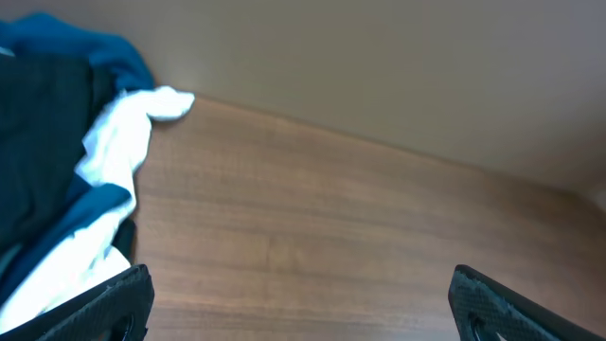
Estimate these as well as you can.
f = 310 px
### By how much should the gripper move forward to bring its tips level with the black garment @ <55, 93>? In m, please. Number only.
0.305

### What side-to-side motion aligns the claw with the black garment @ <55, 93>? In m, please.
0.305 left

